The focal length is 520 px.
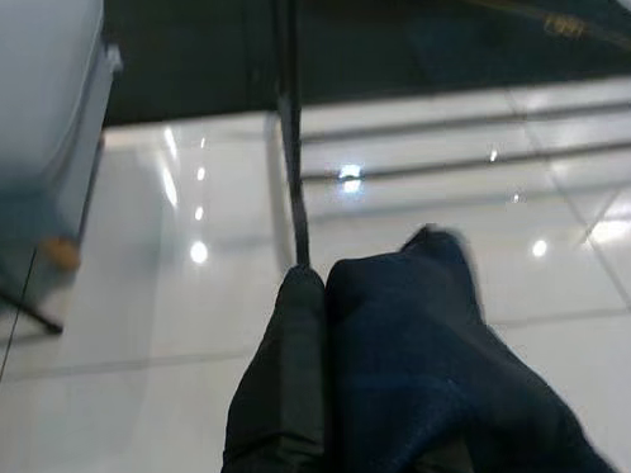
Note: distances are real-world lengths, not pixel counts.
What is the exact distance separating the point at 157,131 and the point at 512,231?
817 mm

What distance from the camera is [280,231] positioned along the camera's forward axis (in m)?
1.024

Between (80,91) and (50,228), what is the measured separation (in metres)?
0.225

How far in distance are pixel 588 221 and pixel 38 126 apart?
980 mm

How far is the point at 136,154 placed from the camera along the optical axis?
116.8 centimetres

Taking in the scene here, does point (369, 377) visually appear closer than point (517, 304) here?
Yes

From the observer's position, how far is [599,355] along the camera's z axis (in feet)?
2.845

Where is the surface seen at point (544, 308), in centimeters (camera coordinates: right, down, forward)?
(39.4, 12.5, 91.7)

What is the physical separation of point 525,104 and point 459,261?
4.151 ft

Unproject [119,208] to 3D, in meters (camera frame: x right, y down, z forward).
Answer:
(-0.412, -0.058, 1.067)

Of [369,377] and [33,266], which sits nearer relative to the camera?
[369,377]

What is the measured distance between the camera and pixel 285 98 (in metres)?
1.065

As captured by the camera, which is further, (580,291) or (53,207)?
(580,291)

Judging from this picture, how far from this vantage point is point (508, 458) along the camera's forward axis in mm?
74

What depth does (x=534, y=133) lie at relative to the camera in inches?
46.71

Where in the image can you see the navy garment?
[456, 387]

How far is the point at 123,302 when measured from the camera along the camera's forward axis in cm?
93.0

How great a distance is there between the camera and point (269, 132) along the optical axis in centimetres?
120.3
